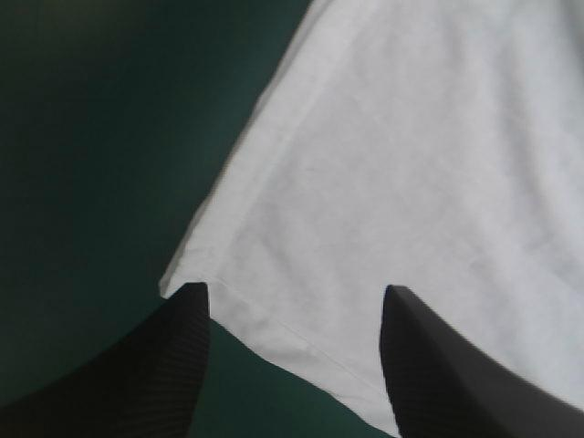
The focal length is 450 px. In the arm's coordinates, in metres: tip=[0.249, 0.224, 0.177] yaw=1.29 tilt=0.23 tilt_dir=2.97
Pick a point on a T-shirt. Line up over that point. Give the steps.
T-shirt: at (411, 163)
Where the gripper would land: (298, 238)
Error right in the image ≈ 0.050 m
Error up in the image ≈ 0.037 m
Image right, in the arm's axes = (cos(yaw), sin(yaw)) = (cos(1.29), sin(1.29)) = (0.277, 0.961)
Image up, in the arm's axes = (-sin(yaw), cos(yaw)) = (-0.961, 0.277)
Move = error right × image right + error up × image up = 0.050 × (0.277, 0.961) + 0.037 × (-0.961, 0.277) = (-0.022, 0.058) m
New position = tip + move = (0.249, 0.224) + (-0.022, 0.058) = (0.227, 0.282) m
Distance to move = √((-0.022)² + 0.058²) = 0.062 m
Lined up already (within 0.02 m)? 0.062 ≥ 0.02, so no
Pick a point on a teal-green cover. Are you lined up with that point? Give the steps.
Teal-green cover: at (91, 138)
Where the gripper would land: (298, 238)
Error right in the image ≈ -0.098 m
Error up in the image ≈ 0.045 m
Image right, in the arm's axes = (cos(yaw), sin(yaw)) = (cos(1.29), sin(1.29)) = (0.277, 0.961)
Image up, in the arm's axes = (-sin(yaw), cos(yaw)) = (-0.961, 0.277)
Move = error right × image right + error up × image up = -0.098 × (0.277, 0.961) + 0.045 × (-0.961, 0.277) = (-0.070, -0.082) m
New position = tip + move = (0.249, 0.224) + (-0.070, -0.082) = (0.179, 0.142) m
Distance to move = √((-0.070)² + (-0.082)²) = 0.108 m
Lined up (within 0.02 m)? 0.108 ≥ 0.02, so no
